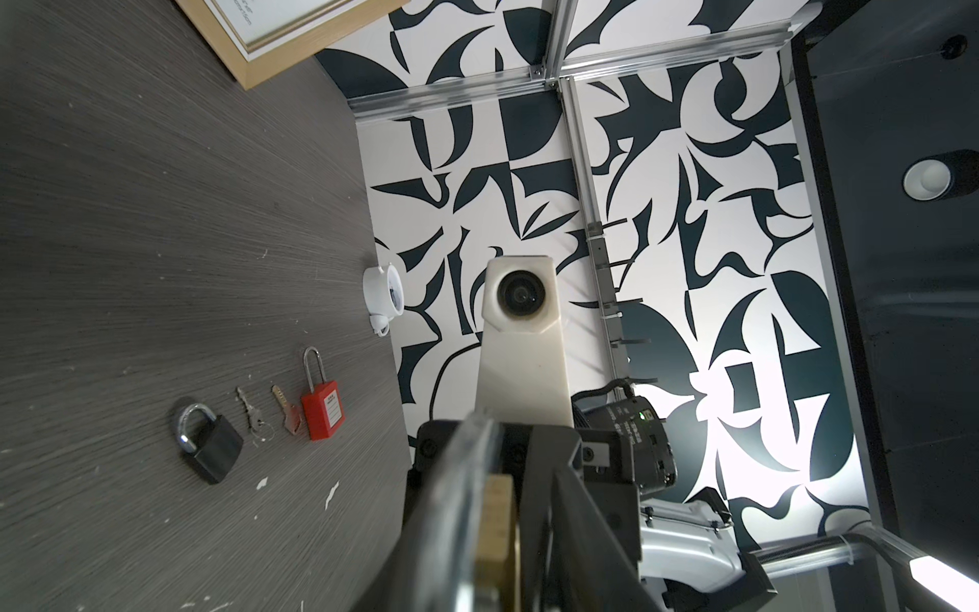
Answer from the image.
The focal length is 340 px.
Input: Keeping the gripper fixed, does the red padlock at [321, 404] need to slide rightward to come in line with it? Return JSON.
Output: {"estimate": true}
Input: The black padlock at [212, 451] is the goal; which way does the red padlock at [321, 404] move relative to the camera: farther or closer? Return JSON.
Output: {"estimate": "closer"}
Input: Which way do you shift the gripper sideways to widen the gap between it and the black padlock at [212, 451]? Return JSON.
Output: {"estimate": "right"}
